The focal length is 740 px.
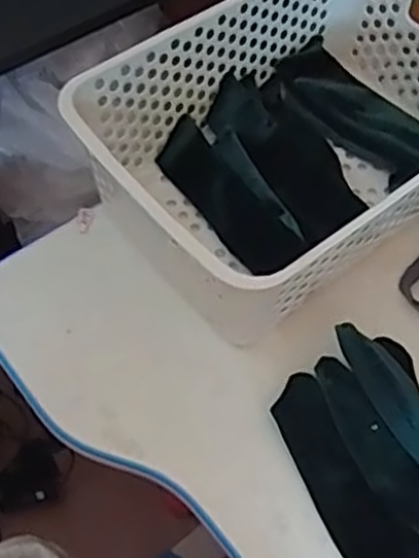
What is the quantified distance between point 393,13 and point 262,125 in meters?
0.153

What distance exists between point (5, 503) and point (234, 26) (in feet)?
2.569

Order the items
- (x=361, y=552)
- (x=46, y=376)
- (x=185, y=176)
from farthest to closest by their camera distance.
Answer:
(x=185, y=176) > (x=46, y=376) > (x=361, y=552)

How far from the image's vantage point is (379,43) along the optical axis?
0.644 meters

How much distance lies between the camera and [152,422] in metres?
0.499

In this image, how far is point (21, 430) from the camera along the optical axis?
111.1 cm

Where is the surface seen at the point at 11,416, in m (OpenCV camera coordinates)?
(-0.290, 0.201, 1.107)

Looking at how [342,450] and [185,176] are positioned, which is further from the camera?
[185,176]

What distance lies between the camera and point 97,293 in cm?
54.7

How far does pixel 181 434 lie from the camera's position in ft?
1.619

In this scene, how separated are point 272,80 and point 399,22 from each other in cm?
11.8

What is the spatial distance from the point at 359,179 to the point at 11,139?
28.9cm

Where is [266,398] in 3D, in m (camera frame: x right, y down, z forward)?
(0.038, 0.079, 0.499)

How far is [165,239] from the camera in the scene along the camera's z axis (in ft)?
1.826

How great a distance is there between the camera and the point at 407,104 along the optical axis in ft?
2.154

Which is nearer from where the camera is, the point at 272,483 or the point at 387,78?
the point at 272,483

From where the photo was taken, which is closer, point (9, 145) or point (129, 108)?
point (129, 108)

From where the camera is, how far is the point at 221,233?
571 mm

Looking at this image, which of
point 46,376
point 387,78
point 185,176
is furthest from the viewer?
point 387,78

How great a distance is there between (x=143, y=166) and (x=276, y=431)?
240 millimetres

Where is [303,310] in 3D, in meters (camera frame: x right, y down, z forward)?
(0.067, 0.022, 0.529)

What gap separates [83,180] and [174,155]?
3.25 inches

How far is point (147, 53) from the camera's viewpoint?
0.528 meters
